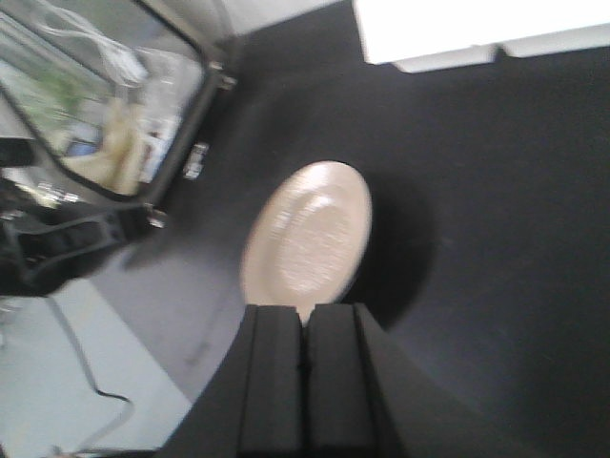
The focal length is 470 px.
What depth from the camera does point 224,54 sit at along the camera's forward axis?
1105 mm

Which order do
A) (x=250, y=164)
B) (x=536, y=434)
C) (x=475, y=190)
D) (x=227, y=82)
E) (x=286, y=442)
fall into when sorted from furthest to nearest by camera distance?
1. (x=227, y=82)
2. (x=250, y=164)
3. (x=475, y=190)
4. (x=536, y=434)
5. (x=286, y=442)

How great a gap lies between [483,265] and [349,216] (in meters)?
0.163

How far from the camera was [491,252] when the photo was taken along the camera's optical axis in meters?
0.438

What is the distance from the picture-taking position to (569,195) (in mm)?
412

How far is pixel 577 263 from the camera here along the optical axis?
38.1 cm

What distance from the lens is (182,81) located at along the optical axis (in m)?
1.054

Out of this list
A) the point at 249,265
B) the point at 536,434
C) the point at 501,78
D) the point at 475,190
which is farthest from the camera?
the point at 249,265

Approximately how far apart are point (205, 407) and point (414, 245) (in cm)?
44.5

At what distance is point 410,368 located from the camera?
91 millimetres

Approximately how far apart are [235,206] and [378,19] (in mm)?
387

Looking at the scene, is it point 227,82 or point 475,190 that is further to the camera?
point 227,82

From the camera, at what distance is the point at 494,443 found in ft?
0.222

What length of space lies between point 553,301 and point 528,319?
0.023 meters

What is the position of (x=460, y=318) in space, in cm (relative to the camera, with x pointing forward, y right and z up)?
(42.8, 13.9, -9.3)

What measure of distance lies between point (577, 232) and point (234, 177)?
60.6cm

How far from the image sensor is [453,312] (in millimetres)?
436

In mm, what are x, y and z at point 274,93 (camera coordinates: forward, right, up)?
(927, -63, 239)

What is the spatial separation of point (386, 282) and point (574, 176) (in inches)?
8.03

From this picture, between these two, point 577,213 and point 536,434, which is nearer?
point 536,434

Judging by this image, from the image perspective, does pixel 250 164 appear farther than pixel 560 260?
Yes

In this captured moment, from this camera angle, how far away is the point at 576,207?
403 millimetres

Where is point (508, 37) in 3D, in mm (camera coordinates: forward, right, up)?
(476, 202, 178)
